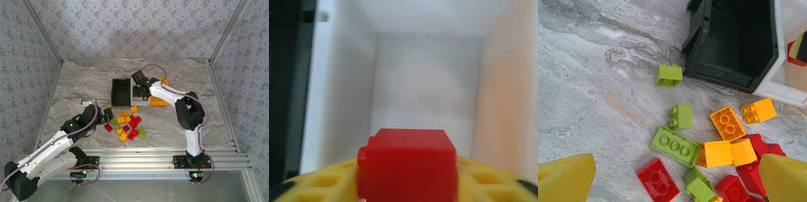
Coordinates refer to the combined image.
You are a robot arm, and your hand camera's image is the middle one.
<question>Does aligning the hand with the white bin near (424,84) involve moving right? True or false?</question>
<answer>true</answer>
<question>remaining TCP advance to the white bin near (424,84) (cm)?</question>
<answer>Estimated 7.7 centimeters.</answer>
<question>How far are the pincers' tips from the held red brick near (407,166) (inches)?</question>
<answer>Close to 1.1 inches.</answer>
